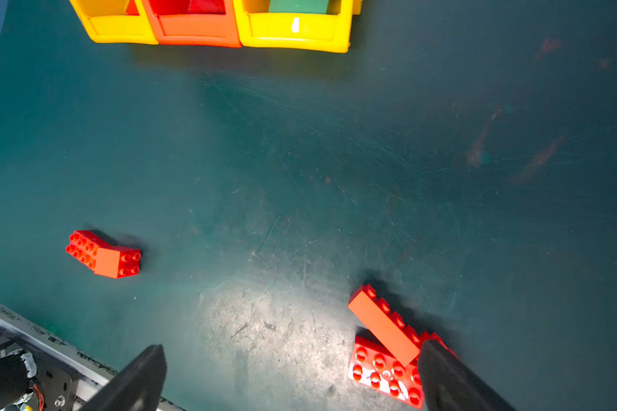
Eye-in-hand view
Query: The yellow bin at x=317, y=32 won't move. To reach it, does the red lego at x=376, y=369 go up or down in the image?
Result: up
Query: Tell me: which way should the gripper move sideways to line up with the red lego at x=376, y=369, left or right?
Result: right
Query: Which side of the yellow bin at x=317, y=32 are the jaws on in the picture, left or right?
Result: left
